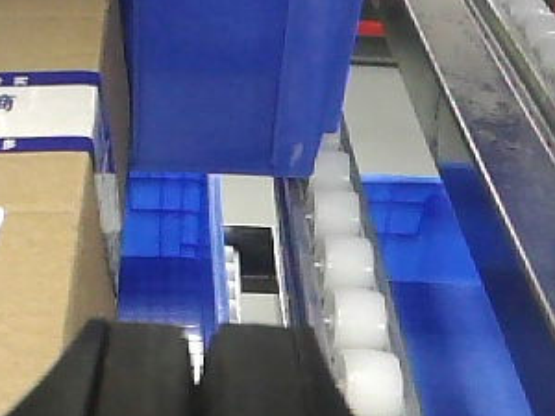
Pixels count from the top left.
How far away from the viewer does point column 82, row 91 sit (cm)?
30.3
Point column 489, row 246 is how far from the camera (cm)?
40.8
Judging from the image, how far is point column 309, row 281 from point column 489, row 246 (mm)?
87
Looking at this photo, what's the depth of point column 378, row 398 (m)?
0.391
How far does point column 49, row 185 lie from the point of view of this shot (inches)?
10.7
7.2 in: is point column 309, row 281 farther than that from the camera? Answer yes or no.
yes
